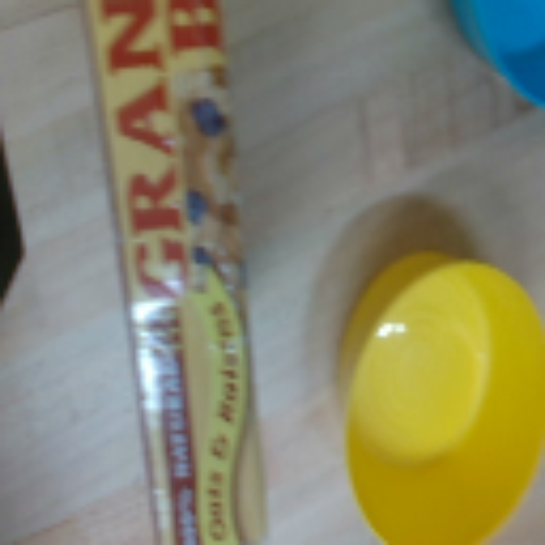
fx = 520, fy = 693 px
The bar @ (189, 300) has a depth from the camera of 0.155 meters.
Relative to the camera, pixel (513, 521) sits at a depth of 0.351 meters.
As for pixel (134, 146) and pixel (100, 304), the farther away is pixel (100, 304).
Going straight from pixel (513, 521) to the bar @ (189, 300) covers 0.293 meters.
The estimated depth of pixel (65, 372) from the camera is 0.276 meters.
Pixel (372, 185) lies at roughly 0.293 meters from the camera.
